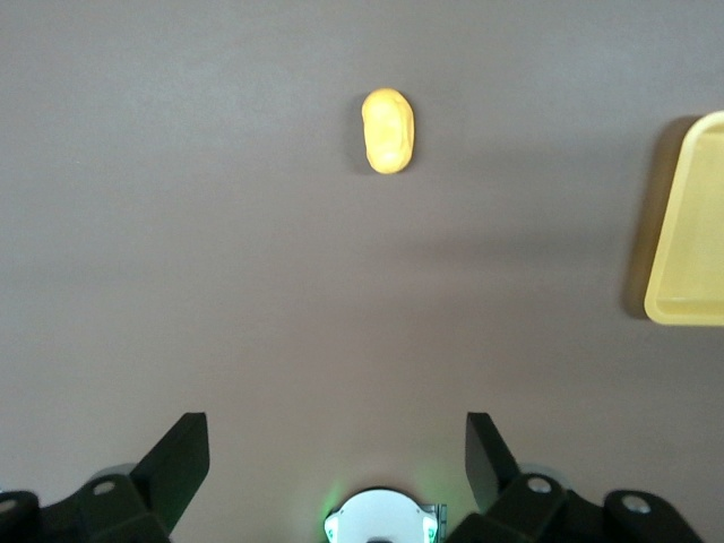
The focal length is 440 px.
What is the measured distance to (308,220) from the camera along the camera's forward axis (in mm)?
565

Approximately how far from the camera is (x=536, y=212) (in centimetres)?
54.8

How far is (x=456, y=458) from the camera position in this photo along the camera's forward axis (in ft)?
2.22

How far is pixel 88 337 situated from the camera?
0.64 metres

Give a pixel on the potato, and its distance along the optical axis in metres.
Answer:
(388, 131), 0.463 metres

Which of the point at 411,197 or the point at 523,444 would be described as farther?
the point at 523,444

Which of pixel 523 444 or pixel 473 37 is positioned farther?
pixel 523 444

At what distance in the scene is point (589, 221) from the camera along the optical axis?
0.55 meters

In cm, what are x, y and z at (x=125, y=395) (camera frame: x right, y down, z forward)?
(-36.9, 18.3, 66.9)

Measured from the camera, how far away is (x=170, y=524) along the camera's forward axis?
0.13 metres

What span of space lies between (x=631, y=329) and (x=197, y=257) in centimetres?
59.7

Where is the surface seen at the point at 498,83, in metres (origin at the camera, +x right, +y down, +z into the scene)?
(0.153, -0.223, 0.502)

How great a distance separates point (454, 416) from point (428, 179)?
13.84 inches

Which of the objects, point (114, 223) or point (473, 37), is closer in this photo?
point (473, 37)

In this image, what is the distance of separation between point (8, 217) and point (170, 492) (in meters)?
0.64

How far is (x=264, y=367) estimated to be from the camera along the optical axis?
2.097 ft

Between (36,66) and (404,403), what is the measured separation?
63.9 cm

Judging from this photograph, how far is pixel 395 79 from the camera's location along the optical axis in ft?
1.66
